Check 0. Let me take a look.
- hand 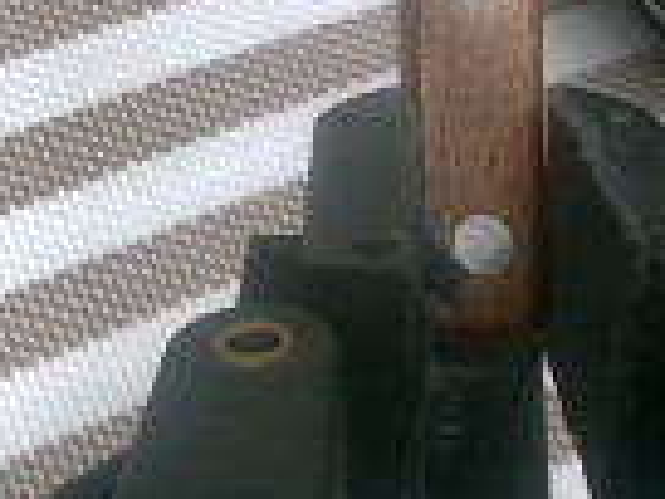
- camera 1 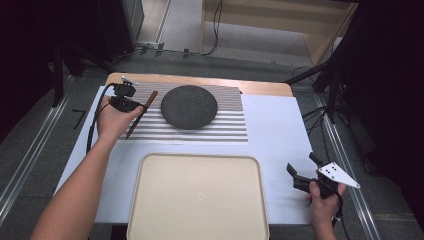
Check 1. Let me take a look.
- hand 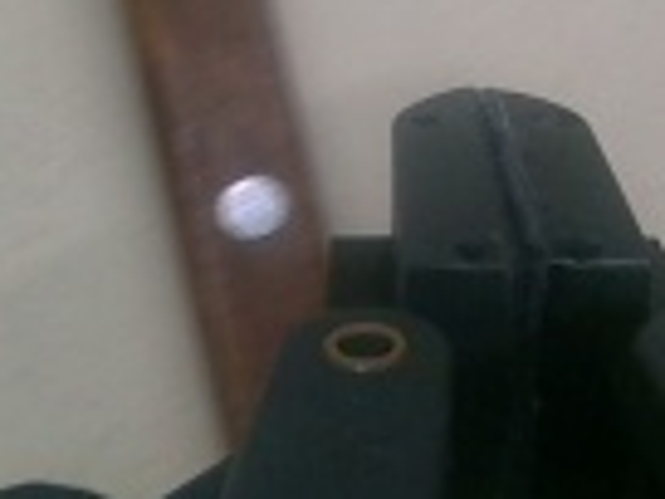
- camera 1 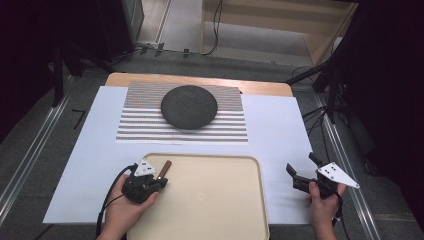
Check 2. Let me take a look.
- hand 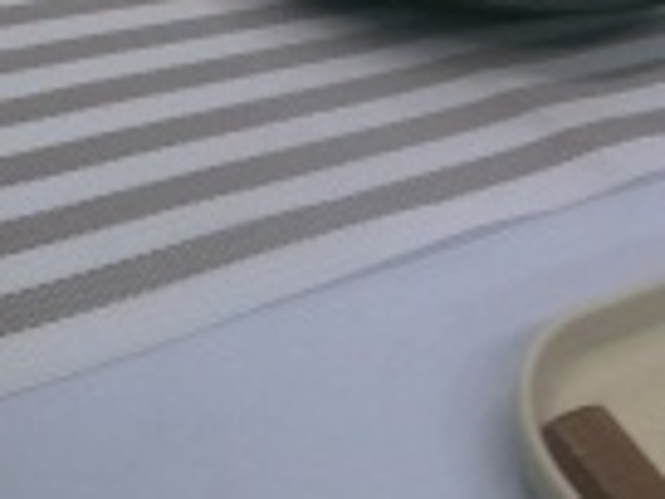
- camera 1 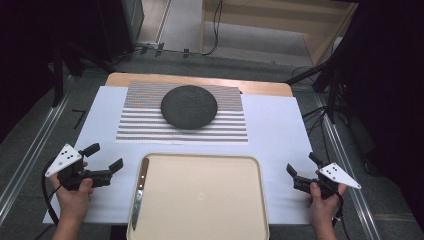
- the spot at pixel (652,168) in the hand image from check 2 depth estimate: 29.8 centimetres
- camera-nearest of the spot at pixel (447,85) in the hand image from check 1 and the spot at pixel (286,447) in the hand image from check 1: The spot at pixel (286,447) in the hand image from check 1
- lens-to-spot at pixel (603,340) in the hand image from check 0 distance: 8.1 centimetres
